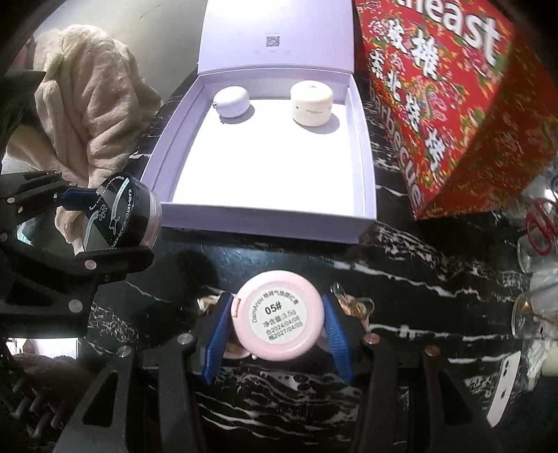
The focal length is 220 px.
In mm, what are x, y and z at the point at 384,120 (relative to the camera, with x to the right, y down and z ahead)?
(151, -169, 238)

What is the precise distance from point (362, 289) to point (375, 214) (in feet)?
0.263

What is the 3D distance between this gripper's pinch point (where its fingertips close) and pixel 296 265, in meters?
0.079

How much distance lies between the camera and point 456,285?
184mm

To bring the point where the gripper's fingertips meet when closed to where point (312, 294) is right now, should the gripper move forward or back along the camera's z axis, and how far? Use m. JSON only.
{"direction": "back", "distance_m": 0.024}

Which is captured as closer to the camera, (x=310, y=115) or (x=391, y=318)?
(x=391, y=318)

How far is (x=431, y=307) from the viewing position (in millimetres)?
181

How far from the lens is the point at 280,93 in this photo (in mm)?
264

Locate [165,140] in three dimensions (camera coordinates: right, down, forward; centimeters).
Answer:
(-12.9, -11.6, 20.5)

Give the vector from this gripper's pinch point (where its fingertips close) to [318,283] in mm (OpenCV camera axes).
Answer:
(38, 3, 70)

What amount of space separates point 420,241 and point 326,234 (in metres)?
0.117

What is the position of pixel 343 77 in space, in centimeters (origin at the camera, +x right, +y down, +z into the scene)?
(9.0, -22.3, 21.8)

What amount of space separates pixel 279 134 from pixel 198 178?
115 millimetres

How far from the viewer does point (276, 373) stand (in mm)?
177

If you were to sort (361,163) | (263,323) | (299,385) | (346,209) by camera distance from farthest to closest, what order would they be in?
1. (346,209)
2. (361,163)
3. (299,385)
4. (263,323)

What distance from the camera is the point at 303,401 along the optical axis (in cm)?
16.6

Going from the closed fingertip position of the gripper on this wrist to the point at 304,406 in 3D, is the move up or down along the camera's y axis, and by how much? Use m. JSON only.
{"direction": "down", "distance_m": 0.126}

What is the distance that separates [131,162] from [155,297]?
219 millimetres

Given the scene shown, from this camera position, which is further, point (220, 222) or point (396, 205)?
point (396, 205)

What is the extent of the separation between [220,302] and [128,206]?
0.079 meters

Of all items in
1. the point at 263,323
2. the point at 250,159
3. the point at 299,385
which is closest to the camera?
the point at 263,323

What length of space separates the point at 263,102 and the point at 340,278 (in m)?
0.264

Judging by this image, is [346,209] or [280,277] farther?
[346,209]

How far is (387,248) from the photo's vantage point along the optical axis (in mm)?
203

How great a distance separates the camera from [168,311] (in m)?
0.199

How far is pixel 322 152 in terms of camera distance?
0.236 metres

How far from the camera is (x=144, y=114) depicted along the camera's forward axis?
17.81 inches
